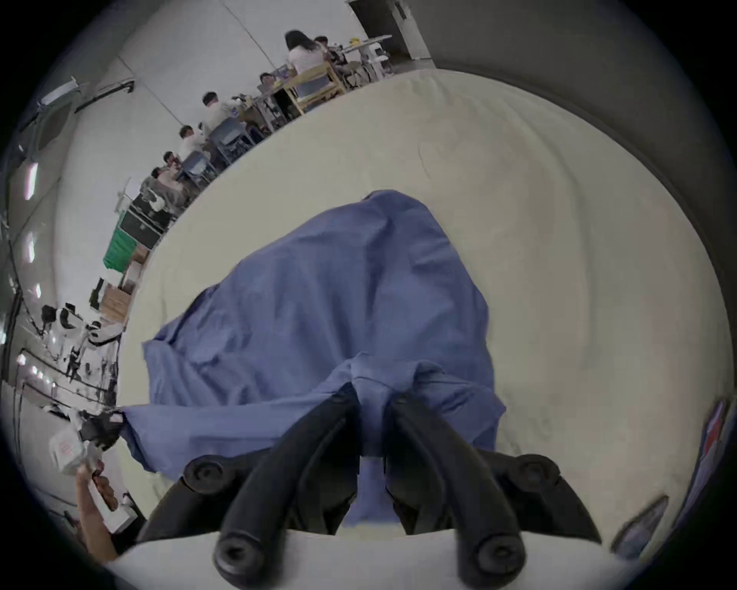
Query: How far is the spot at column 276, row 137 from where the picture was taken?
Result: 0.672 m
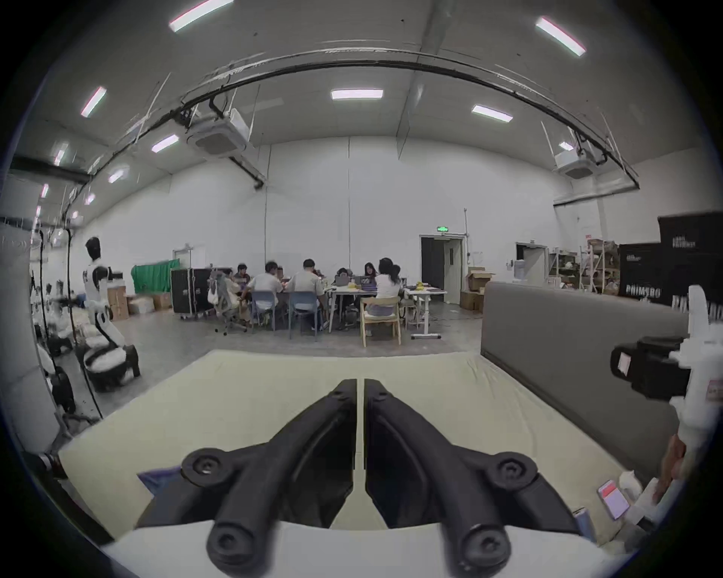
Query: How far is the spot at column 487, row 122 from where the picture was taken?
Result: 4.252 m
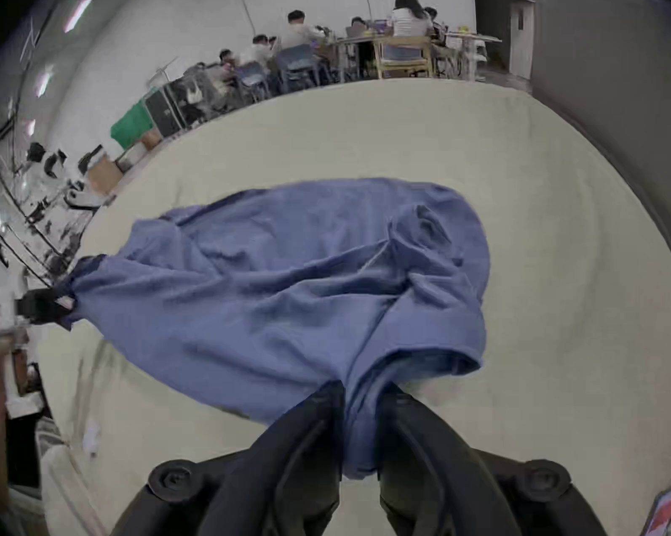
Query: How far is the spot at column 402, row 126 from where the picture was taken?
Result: 0.439 m
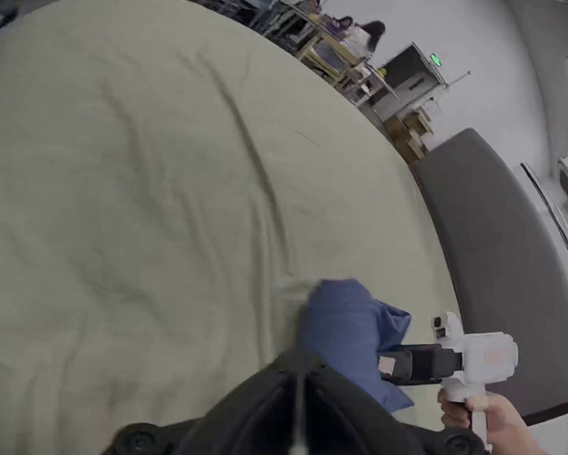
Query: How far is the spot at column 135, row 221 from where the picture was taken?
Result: 0.172 m
